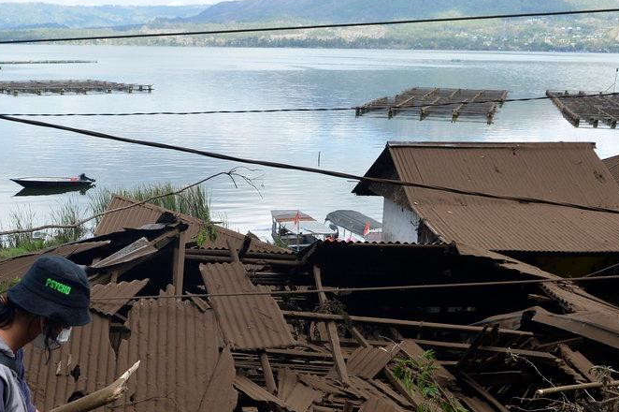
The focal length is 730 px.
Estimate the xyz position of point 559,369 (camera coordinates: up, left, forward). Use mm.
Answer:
(-1726, -2629, 7824)

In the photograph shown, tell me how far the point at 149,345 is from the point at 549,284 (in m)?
6.33

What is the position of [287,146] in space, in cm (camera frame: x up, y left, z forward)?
(408, 155, 5029)

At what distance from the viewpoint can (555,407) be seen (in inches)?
228

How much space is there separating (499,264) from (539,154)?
896 cm

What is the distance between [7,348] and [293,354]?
5755 mm

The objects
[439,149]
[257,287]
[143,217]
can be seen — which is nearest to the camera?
[257,287]

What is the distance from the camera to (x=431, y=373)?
7801 mm

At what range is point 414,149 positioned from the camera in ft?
62.1

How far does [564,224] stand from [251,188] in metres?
23.0

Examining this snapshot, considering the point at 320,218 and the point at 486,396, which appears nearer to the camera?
the point at 486,396

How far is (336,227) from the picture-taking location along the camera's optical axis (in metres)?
26.4

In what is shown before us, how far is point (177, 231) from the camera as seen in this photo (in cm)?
1070

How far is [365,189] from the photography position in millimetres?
23129

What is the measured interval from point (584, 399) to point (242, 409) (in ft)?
9.81

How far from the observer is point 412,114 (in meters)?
71.9

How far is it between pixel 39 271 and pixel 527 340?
23.0 feet

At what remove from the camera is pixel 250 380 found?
7.27 metres

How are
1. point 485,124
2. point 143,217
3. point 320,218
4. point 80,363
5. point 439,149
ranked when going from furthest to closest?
point 485,124
point 320,218
point 439,149
point 143,217
point 80,363

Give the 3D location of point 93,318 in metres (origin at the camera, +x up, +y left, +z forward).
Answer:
(-1.18, 2.26, 7.43)

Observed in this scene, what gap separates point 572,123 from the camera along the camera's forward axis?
68308mm

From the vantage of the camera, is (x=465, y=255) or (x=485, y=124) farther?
(x=485, y=124)

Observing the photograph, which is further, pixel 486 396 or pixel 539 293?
pixel 539 293
